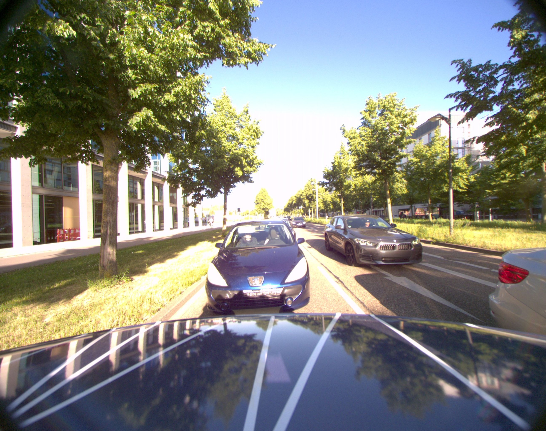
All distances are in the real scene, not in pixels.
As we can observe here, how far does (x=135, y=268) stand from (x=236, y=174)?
7.90 metres

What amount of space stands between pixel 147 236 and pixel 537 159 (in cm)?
3197

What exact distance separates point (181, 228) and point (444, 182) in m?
35.5

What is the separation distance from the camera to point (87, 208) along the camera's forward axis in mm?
14863

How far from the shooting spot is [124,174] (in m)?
18.5

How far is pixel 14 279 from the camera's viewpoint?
5808mm

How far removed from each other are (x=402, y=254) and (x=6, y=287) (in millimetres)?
10241

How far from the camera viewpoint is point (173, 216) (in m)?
34.2

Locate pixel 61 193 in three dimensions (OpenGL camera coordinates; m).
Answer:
(-16.26, 1.84, -14.66)

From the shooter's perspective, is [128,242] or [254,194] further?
[254,194]

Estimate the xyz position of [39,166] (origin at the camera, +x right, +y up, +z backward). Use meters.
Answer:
(-6.52, 1.43, -5.34)

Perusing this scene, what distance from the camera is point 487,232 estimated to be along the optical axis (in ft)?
41.7

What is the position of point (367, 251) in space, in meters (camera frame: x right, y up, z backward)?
(2.48, -0.90, -5.08)

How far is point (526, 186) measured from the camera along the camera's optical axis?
21.5 meters

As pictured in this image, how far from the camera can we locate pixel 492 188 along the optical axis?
2575 centimetres

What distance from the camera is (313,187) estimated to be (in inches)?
1671

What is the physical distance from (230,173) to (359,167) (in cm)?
1018

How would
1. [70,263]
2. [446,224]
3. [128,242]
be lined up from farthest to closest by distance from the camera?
[446,224]
[128,242]
[70,263]

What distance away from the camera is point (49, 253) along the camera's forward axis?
9815mm

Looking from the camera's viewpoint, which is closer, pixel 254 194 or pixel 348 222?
pixel 348 222

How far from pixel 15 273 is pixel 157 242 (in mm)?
7486

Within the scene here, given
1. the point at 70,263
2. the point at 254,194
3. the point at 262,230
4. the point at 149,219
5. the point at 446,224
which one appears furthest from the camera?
the point at 254,194

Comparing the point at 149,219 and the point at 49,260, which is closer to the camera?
the point at 49,260
